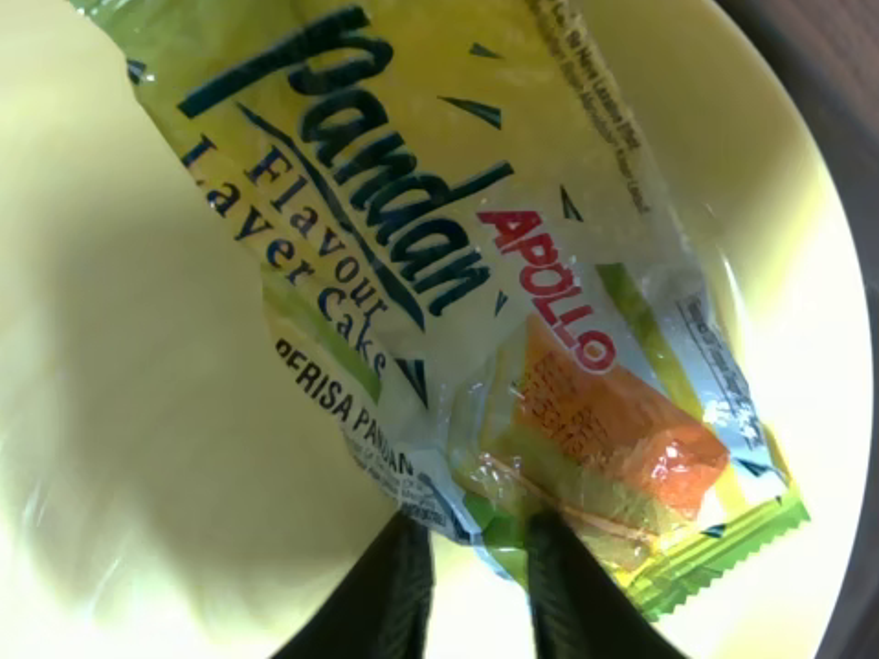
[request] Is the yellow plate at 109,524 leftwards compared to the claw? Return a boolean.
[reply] True
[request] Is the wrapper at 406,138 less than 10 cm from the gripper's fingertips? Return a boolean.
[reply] True
